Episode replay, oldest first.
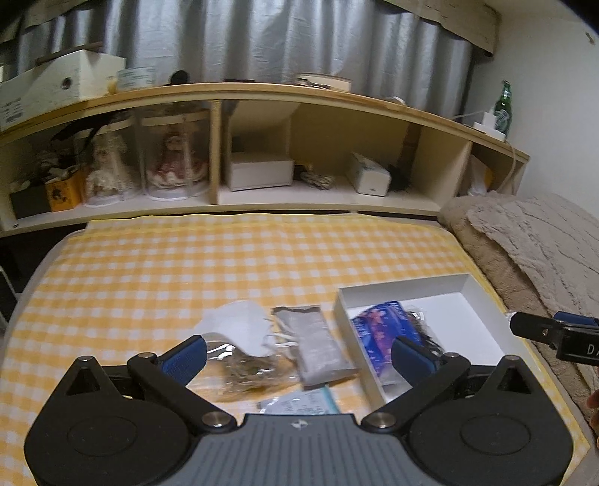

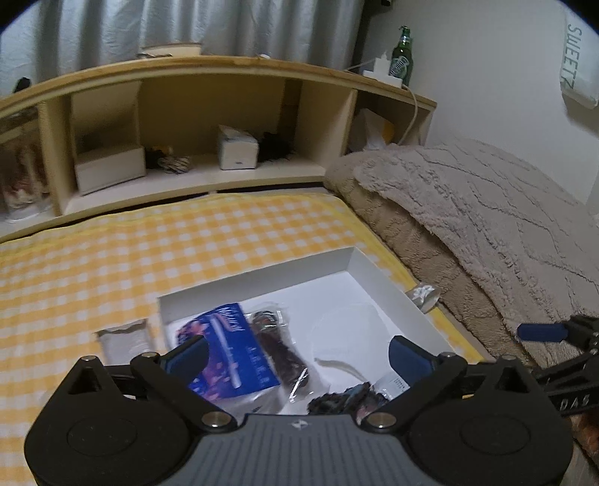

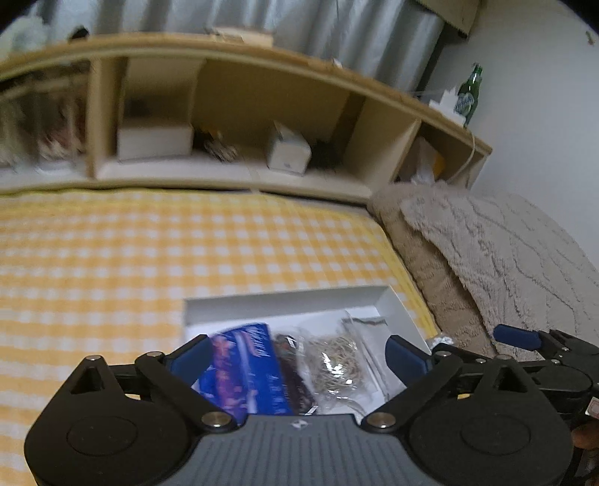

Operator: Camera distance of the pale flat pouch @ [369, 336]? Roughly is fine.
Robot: about 39 centimeters
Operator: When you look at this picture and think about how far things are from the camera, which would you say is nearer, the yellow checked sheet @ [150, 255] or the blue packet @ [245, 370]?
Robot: the blue packet
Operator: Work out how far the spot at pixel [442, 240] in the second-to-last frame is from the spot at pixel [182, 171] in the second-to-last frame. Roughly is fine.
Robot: about 59 centimeters
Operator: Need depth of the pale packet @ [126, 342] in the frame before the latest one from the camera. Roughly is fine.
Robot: about 29 centimeters
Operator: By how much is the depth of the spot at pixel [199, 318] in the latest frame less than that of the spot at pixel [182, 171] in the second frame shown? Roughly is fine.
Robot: 27 centimeters
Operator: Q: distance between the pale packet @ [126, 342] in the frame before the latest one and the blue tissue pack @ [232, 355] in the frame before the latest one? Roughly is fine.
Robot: about 15 centimeters
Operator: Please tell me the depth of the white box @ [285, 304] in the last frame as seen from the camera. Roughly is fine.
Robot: about 38 centimeters
